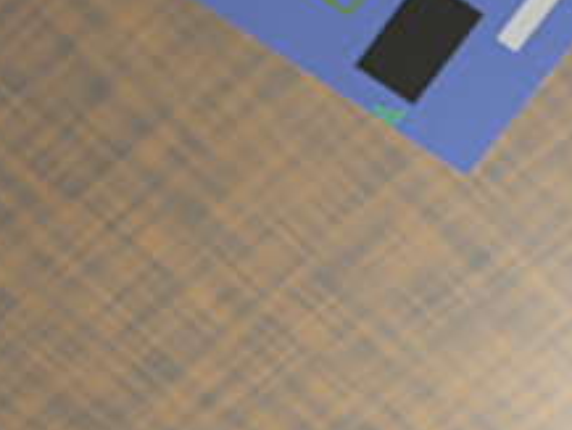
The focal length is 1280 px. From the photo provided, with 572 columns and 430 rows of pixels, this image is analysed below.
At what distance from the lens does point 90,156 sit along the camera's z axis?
438 millimetres

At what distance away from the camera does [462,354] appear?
0.480 m

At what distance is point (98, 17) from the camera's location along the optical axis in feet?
1.370

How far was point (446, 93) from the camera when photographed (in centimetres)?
42.2

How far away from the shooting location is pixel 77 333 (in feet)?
1.535

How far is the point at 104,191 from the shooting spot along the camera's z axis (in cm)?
44.4

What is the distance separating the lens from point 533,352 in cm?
48.1
